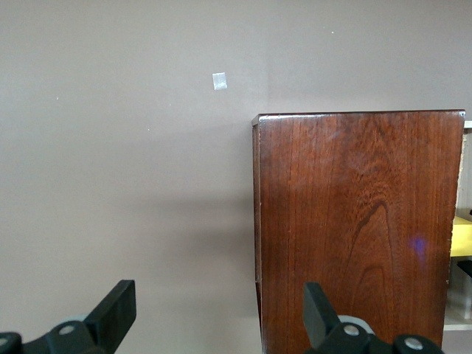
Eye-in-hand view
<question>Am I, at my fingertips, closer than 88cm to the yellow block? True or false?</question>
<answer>true</answer>
